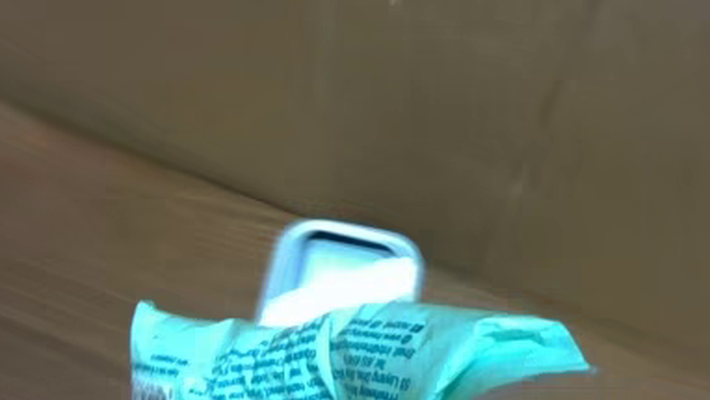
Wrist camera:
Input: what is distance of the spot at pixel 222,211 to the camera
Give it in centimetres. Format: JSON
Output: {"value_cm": 50.8}
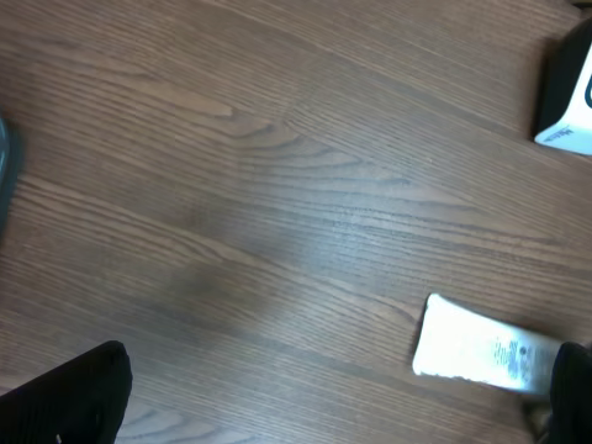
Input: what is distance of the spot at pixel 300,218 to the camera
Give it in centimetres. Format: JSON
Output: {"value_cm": 38.7}
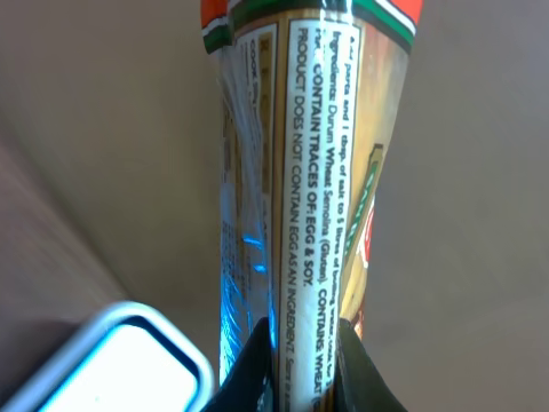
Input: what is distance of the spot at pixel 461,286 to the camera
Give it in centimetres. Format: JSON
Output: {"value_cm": 22.5}
